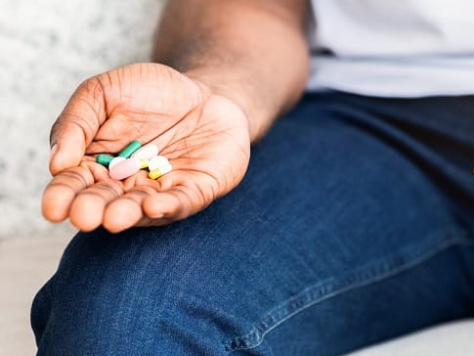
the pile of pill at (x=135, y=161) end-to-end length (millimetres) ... 41
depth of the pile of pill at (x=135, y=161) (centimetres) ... 83.3
